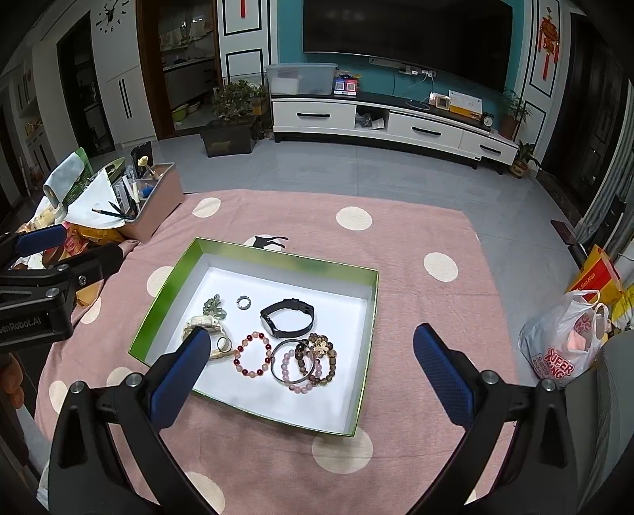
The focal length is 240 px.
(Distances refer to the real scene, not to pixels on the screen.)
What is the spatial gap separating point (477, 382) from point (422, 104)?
201.4 centimetres

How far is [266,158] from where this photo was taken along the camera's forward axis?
5.144 feet

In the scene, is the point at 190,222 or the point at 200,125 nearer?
the point at 190,222

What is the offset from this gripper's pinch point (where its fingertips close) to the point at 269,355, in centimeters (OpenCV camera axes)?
(-6.0, 9.3, 17.0)

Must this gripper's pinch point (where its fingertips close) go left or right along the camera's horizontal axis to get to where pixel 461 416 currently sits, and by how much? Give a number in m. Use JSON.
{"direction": "right", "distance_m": 0.050}

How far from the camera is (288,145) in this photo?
5.610 ft

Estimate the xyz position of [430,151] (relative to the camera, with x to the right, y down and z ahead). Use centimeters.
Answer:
(91.8, -82.8, 162.8)

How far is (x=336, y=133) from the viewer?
1.606 metres

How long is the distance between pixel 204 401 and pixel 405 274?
0.364 m

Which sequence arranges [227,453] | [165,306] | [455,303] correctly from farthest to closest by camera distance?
[455,303]
[165,306]
[227,453]

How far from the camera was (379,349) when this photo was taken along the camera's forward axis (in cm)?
30.9

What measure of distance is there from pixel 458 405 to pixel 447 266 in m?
0.394

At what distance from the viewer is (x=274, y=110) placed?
150.4 cm

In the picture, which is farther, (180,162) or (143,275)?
(180,162)

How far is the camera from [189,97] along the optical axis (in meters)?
2.426

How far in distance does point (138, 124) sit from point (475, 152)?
3.266m

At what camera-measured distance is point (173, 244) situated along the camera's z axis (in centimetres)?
43.6

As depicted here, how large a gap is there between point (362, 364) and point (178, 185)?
0.536 m

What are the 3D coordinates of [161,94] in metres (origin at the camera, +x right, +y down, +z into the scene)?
(-1.612, -1.726, 1.758)

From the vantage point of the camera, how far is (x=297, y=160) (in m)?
1.538

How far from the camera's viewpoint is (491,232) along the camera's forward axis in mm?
1134

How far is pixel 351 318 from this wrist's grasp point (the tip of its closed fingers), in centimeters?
22.1

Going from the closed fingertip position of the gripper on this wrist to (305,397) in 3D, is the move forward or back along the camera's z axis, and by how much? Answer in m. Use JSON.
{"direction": "forward", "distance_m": 0.136}

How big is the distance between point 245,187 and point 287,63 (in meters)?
1.015

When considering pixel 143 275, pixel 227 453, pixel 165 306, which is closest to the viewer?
pixel 227 453

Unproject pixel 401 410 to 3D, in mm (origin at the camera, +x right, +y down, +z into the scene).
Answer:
(112, 194, 250)
